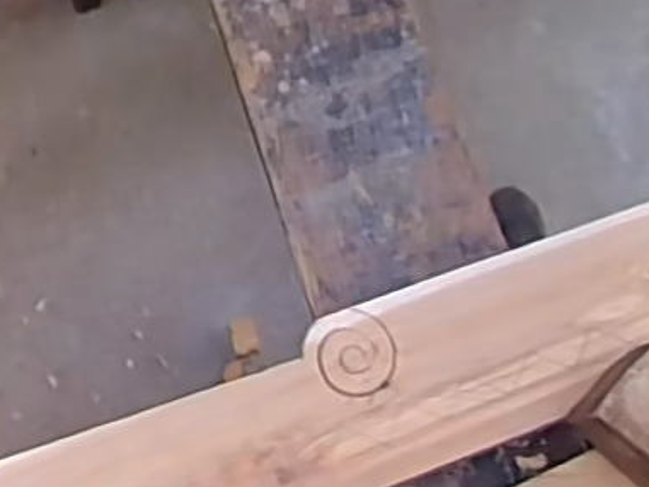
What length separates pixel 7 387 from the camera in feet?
3.911

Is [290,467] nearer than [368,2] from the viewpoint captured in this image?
Yes

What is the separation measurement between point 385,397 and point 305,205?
0.565 ft

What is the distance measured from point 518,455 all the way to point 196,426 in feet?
0.774

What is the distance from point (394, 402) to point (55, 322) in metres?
0.711

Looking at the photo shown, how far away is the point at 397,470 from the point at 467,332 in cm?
10.0

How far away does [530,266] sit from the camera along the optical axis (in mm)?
674

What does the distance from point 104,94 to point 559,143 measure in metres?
0.655

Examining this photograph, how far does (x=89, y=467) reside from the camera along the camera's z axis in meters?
0.588

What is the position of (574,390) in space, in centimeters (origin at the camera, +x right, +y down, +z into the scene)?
(16.2, 9.8, 66.3)

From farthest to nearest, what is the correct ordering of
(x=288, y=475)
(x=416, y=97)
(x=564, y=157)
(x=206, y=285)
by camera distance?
1. (x=564, y=157)
2. (x=206, y=285)
3. (x=416, y=97)
4. (x=288, y=475)

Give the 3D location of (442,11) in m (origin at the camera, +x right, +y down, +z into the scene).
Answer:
(0.168, -0.341, 1.525)

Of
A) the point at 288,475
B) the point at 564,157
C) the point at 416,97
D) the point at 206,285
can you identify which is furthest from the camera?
the point at 564,157

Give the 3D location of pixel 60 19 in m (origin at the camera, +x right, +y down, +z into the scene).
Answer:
(-0.377, -0.319, 1.386)

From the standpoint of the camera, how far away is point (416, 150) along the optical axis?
0.763 metres

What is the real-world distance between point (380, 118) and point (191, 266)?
0.579m

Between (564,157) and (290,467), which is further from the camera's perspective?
(564,157)

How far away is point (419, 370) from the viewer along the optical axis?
642 millimetres

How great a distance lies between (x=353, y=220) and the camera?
74.0 centimetres

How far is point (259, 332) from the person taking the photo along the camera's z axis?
1.254 m

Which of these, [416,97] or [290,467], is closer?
[290,467]

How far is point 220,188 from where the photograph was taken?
4.359 ft

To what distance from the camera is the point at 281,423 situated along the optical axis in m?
0.615
